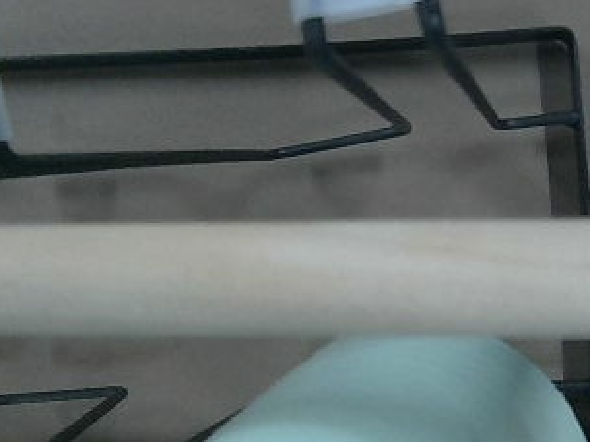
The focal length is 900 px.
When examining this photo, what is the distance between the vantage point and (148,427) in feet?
0.95

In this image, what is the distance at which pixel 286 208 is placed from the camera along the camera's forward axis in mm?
284

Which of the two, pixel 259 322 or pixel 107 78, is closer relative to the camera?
pixel 259 322

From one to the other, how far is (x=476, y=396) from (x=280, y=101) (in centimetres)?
14.6

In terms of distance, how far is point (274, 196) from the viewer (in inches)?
11.21

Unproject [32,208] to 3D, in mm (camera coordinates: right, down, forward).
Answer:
(-85, -4, 300)

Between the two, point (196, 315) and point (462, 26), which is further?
point (462, 26)

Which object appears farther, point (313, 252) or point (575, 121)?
point (575, 121)

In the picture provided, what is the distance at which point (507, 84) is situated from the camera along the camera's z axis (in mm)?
272

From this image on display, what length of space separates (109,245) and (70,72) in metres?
0.20

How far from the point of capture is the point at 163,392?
0.29 m

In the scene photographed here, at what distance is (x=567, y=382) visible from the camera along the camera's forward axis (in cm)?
26.5

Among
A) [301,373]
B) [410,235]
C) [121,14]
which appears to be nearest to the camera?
[410,235]

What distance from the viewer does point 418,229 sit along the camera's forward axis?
0.337 feet

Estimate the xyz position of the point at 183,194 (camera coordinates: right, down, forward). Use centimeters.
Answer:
(-3.5, -0.8, 29.0)

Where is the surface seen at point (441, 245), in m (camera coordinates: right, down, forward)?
(0.016, 0.003, 0.100)

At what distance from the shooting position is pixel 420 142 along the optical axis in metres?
0.28

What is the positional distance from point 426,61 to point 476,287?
18.8 cm

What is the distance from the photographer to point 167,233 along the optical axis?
0.353 ft

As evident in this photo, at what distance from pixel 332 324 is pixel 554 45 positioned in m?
0.19

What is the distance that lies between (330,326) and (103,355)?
20.4 centimetres

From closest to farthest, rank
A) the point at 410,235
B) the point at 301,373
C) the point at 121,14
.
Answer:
the point at 410,235 → the point at 301,373 → the point at 121,14

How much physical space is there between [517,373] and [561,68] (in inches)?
4.62
